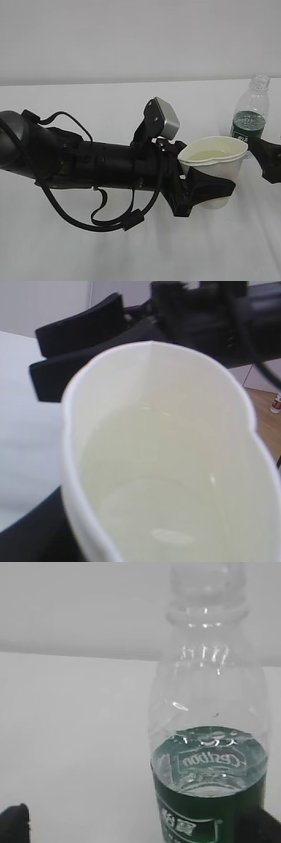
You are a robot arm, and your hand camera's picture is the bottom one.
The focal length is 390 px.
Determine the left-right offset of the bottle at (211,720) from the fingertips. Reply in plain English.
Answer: Centering the tool tip on the bottle at (211,720) calls for a sideways translation of 3.6 cm to the right.
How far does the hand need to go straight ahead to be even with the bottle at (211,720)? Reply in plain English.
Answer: The axial distance from the jaws to the bottle at (211,720) is 5.5 cm.
